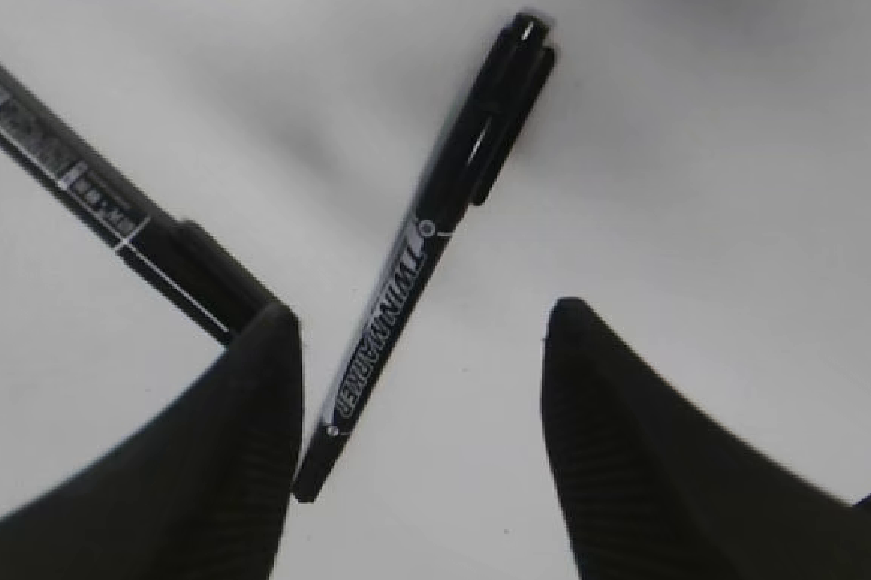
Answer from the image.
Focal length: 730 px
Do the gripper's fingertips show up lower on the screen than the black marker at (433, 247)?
Yes.
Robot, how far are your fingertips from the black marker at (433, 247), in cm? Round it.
My estimate: 5 cm.
